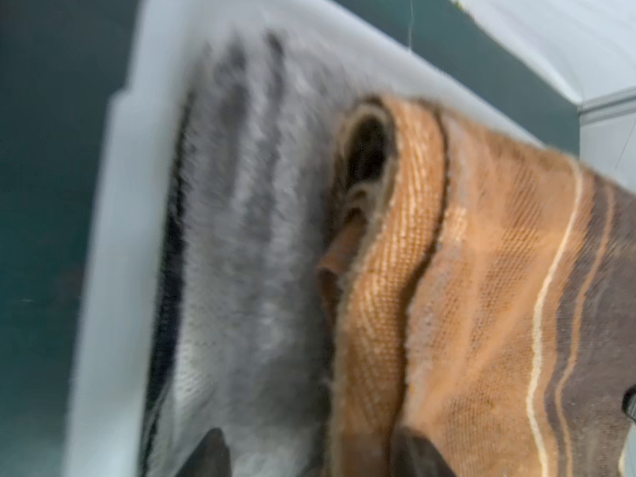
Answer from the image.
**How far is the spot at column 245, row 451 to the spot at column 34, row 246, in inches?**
Around 5.5 in, point to point.

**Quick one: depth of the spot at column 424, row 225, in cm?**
The spot at column 424, row 225 sits about 9.8 cm away.

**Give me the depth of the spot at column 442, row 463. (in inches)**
Somewhere near 3.1 in.

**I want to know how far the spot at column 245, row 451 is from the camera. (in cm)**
I'd say 12.0 cm.

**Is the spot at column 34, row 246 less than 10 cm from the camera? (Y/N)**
N

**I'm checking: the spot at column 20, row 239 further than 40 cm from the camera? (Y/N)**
N

